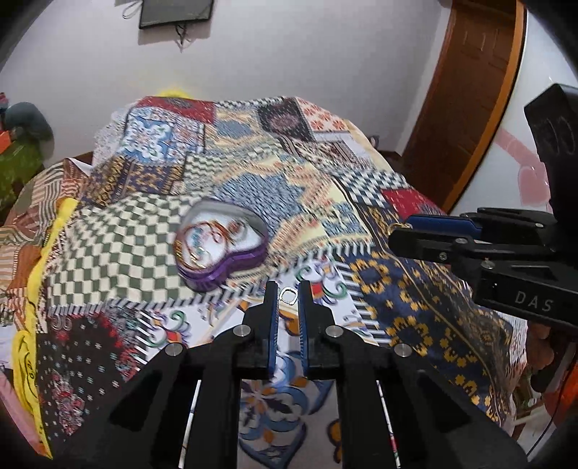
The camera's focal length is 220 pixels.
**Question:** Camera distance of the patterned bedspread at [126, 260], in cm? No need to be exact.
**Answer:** ~19 cm

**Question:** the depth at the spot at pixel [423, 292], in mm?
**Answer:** ~182 mm

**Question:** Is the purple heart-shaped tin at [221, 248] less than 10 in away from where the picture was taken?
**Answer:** yes

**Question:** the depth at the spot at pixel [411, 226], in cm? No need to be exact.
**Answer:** ~14 cm

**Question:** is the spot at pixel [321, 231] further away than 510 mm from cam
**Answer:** no

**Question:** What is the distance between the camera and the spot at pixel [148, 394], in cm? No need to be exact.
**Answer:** ~5 cm

